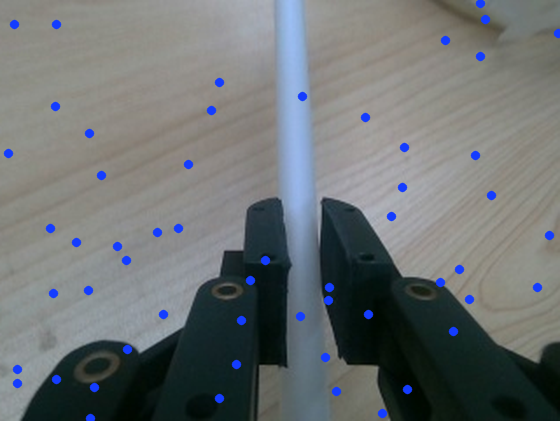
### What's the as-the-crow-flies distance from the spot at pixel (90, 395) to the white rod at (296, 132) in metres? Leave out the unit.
0.083

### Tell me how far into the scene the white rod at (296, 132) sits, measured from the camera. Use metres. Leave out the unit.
0.111

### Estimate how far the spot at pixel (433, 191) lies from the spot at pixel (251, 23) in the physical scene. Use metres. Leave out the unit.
0.131

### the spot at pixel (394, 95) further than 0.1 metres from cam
Yep.

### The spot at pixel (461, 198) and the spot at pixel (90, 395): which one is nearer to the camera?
spot at pixel (90, 395)

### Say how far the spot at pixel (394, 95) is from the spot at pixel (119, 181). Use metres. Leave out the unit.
0.139

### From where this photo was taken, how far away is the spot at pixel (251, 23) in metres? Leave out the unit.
0.207

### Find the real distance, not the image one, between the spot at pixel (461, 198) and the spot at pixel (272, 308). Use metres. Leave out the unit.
0.128

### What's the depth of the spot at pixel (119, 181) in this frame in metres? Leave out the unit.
0.157

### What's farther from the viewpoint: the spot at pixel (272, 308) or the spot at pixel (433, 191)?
spot at pixel (433, 191)

